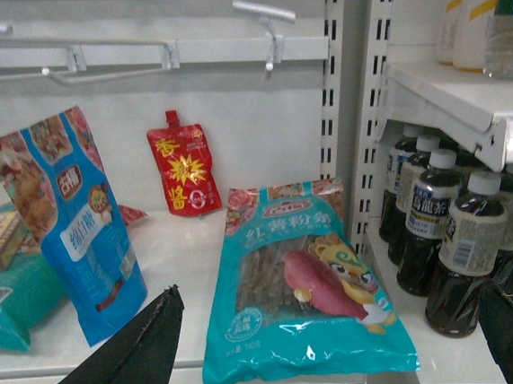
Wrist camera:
Distance between end-effector fingertips and the blue bag near x=76, y=214?
(A) 497 millimeters
(B) 224 millimeters
(C) 334 millimeters
Answer: (C)
In 3D, how far are the fingertips from the teal snack bag near x=305, y=285?
(A) 184 millimeters
(B) 298 millimeters
Answer: (B)
